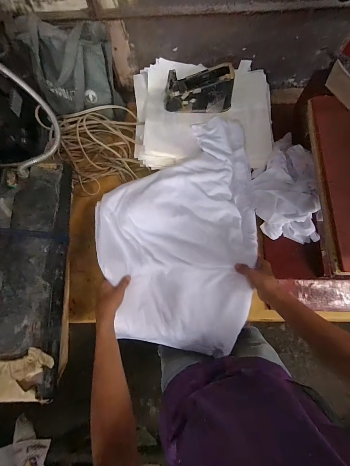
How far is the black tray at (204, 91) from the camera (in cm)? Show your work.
Endpoints: (165, 88), (233, 88)
Physical span: about 20.4 cm
Span in pixels = 233 - 165 = 68 px
Focal length: about 230 px
Distance from the camera = focal length * physical span / span in pixels = 230 * 20.4 / 68 = 69.0 cm
